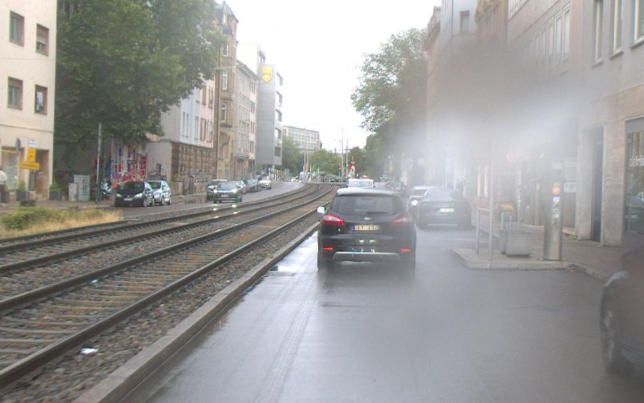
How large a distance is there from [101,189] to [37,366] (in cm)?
6280

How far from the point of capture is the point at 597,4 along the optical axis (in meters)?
28.3

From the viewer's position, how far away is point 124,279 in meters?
17.0

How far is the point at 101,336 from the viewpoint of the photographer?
10.5m

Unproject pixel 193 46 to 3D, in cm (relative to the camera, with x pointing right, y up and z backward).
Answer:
(-851, 979, -6850)

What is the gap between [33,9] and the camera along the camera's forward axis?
56.9 metres

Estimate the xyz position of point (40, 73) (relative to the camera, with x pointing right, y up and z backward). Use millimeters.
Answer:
(-15717, 6860, -58493)

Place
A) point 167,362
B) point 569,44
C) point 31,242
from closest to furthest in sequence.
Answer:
point 167,362
point 31,242
point 569,44

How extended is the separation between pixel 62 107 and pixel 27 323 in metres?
60.3

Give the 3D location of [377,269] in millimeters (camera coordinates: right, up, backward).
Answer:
(967, -1122, -17754)

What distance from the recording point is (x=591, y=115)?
28.5 meters

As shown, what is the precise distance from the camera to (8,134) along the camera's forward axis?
53509mm

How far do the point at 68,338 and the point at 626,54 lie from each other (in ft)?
58.9

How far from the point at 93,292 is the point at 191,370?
670 centimetres

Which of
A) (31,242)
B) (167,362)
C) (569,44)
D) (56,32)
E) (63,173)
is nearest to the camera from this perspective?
(167,362)

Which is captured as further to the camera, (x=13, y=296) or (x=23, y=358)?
(x=13, y=296)

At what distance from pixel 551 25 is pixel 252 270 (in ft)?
62.9

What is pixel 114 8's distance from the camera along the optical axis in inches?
2512

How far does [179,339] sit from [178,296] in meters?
4.65

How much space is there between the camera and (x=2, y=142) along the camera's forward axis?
52425 mm

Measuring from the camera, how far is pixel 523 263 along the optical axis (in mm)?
19710

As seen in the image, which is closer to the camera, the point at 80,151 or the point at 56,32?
the point at 56,32

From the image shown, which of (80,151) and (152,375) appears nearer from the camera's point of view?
(152,375)
